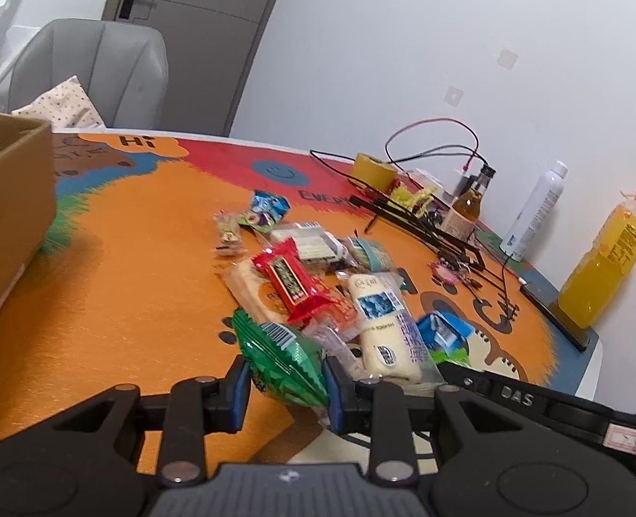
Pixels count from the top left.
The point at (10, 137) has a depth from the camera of 18.0 cm.
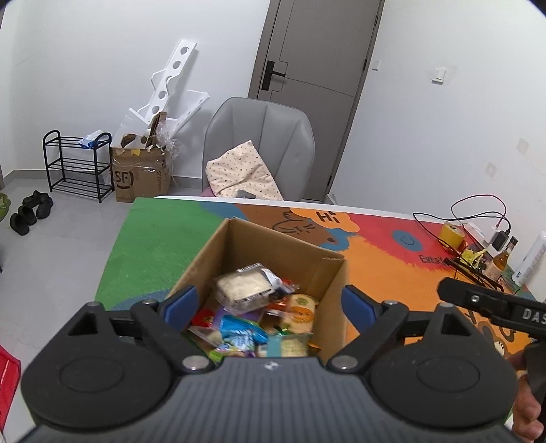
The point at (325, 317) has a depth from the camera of 28.6 cm.
